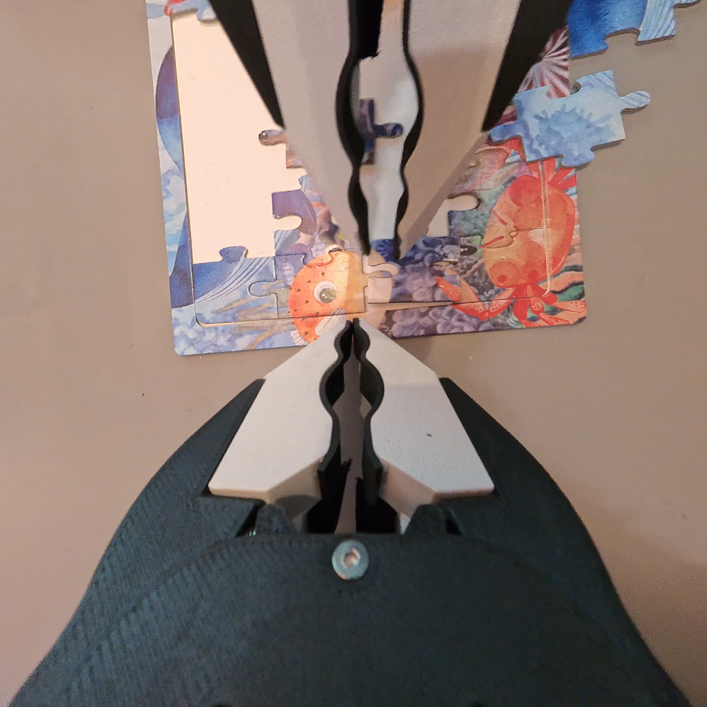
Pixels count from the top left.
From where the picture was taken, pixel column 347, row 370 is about 16 cm away.
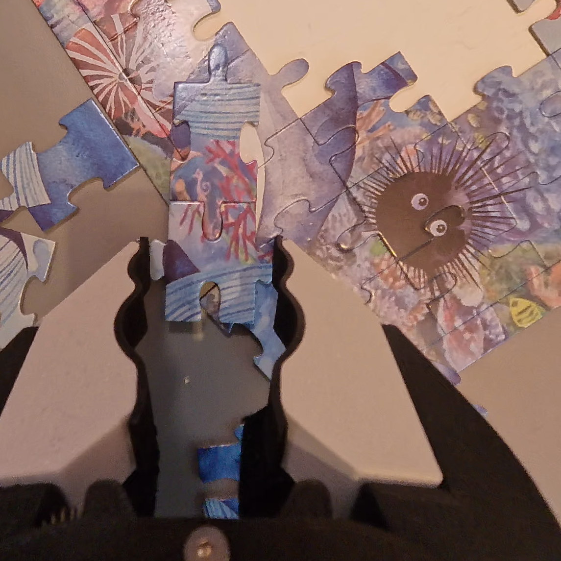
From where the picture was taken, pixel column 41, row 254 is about 14 cm away.
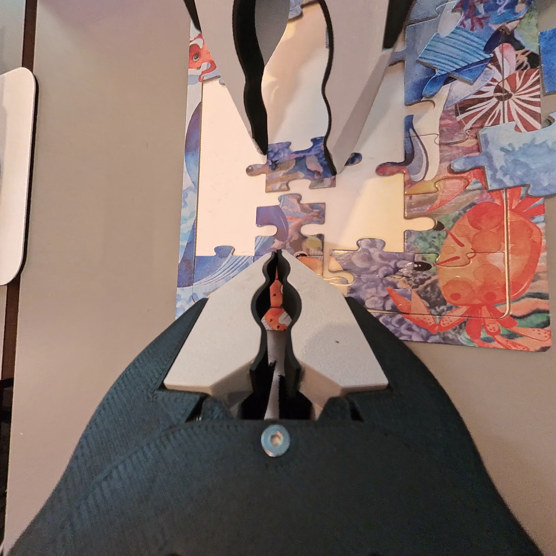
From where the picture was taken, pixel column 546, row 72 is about 12 cm away.
